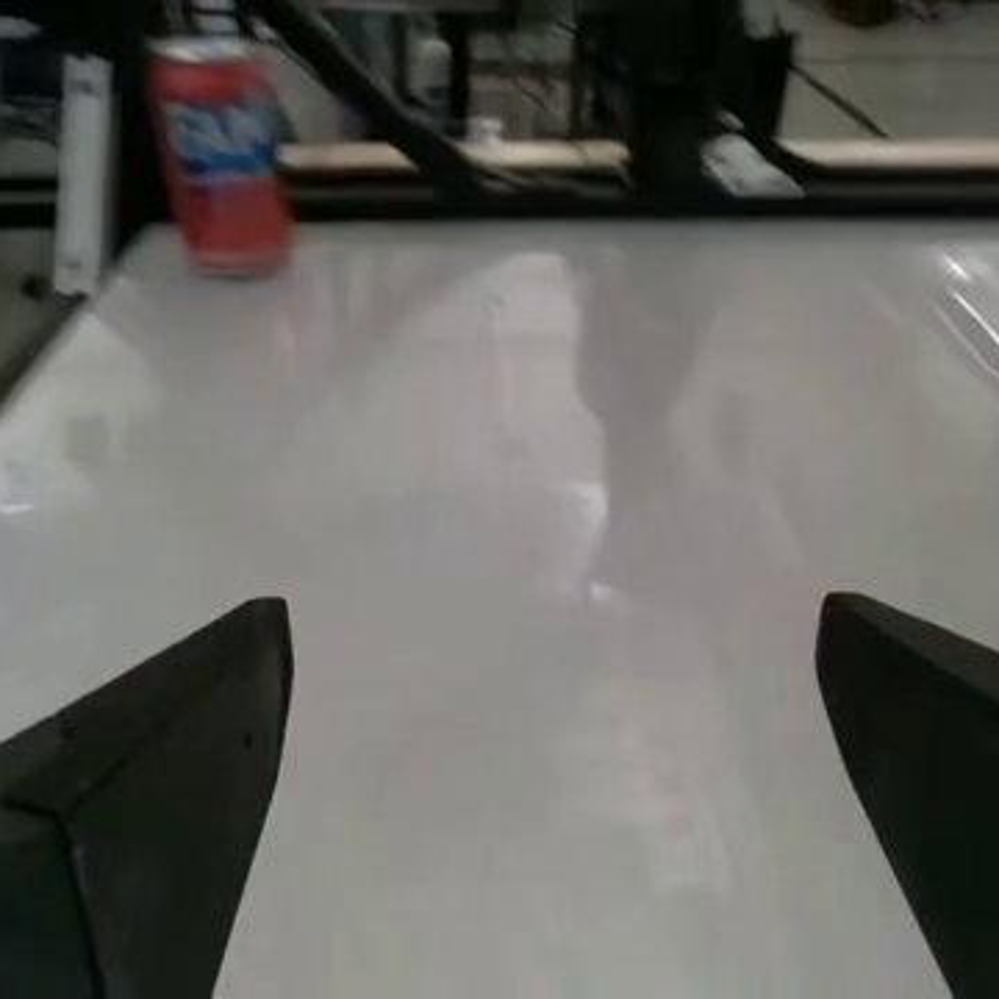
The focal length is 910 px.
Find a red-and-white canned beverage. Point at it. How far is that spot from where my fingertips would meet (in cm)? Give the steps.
Where the fingertips would meet: at (573, 652), depth ≈ 10.9 cm
Red-and-white canned beverage: at (215, 101), depth ≈ 47.3 cm
Forward = object depth - fingertip depth = 47.3 - 10.9 = 36.4 cm
Right of the fingertips ≈ -15.3 cm
Down from the fingertips ≈ -22.7 cm
Total distance = √(forward² + right² + down²) = √(36.4² + (-15.3)² + (-22.7)²) = 45.5 cm
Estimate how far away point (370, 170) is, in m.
0.643
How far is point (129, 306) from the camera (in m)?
0.517
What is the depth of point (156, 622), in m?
0.313
